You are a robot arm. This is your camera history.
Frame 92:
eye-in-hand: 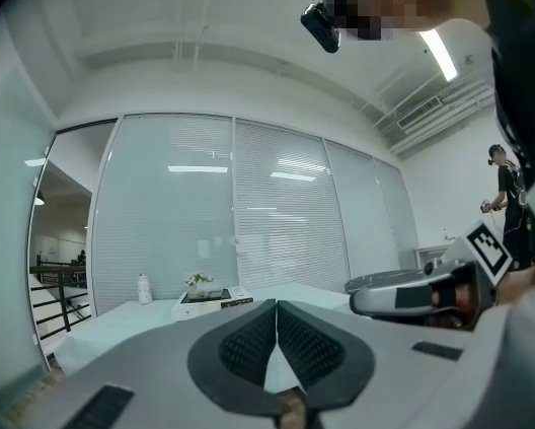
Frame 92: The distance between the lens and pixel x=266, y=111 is 1.60 meters.
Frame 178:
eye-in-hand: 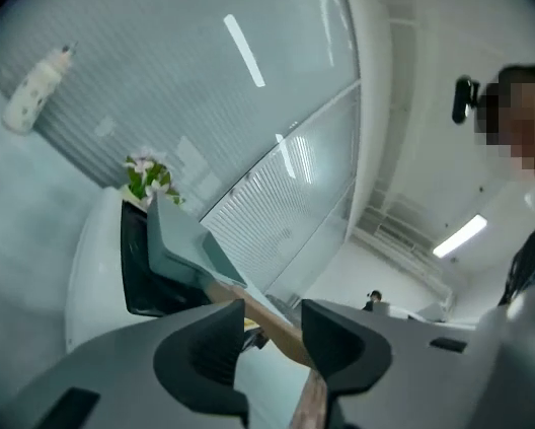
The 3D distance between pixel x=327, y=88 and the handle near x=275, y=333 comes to 1.11 meters.
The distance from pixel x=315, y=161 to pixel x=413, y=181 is 2.45 meters.
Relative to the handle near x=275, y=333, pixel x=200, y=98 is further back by 0.29 meters.
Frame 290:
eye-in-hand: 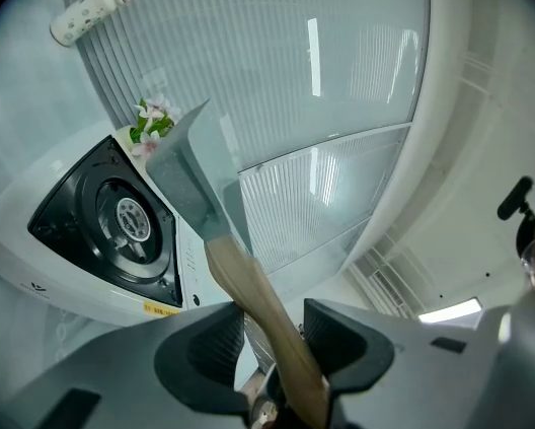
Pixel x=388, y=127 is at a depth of 0.75 meters.
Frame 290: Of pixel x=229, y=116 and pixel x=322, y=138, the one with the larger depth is pixel x=322, y=138.
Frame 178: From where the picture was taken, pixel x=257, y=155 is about 0.66 meters away.
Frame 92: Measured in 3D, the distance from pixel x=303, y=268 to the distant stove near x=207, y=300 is 0.87 meters.
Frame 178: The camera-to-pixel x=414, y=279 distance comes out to 2.58 meters.
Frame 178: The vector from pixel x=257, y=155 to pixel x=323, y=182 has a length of 0.75 meters.
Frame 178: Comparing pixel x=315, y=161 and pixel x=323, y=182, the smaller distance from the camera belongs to pixel x=315, y=161.
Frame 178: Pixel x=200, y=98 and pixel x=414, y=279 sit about 4.74 meters from each other.
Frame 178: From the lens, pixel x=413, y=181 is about 2.03 meters away.
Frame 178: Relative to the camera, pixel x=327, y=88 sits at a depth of 0.73 meters.
